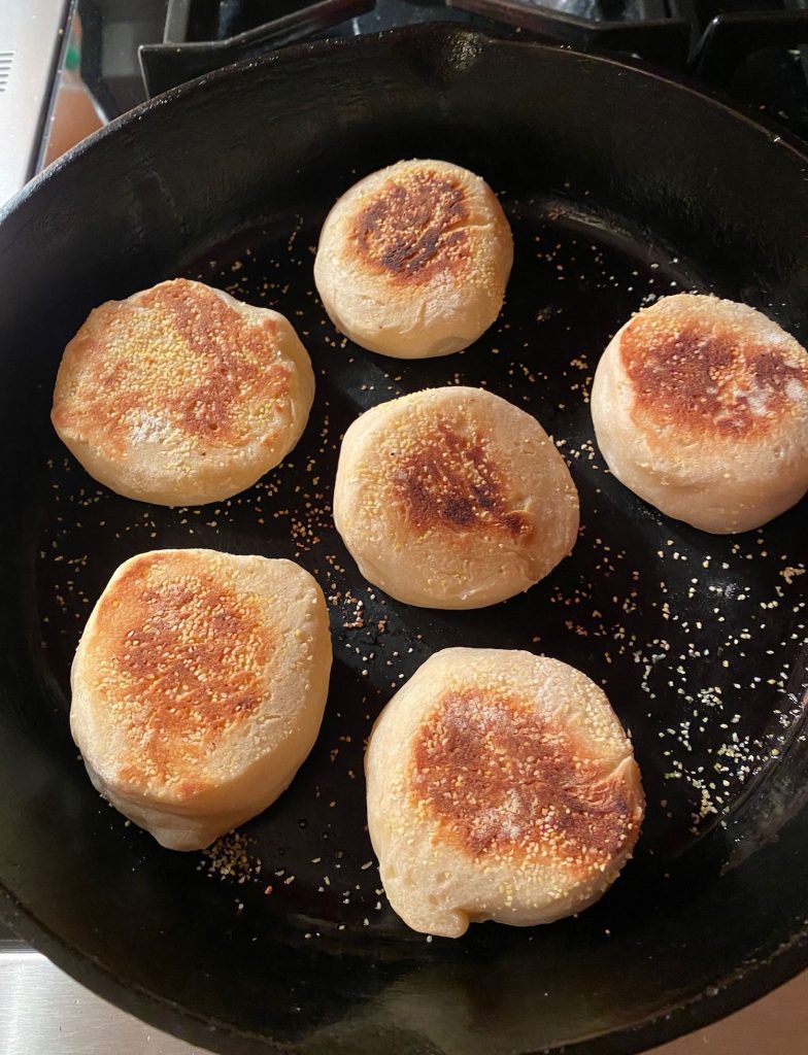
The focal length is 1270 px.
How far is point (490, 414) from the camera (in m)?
0.409
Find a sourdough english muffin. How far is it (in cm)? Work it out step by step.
Location: (199, 689)
Edges: (150, 832), (245, 558)
Span in the image = √((245 − 150)² + (832 − 558)²) = 290 px
True span ≈ 8.6 cm
Depth = focal length × true span ÷ span in the image = 1270 × 8.6 ÷ 290 = 37.7 cm
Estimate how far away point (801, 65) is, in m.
0.482
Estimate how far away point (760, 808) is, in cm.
38.4
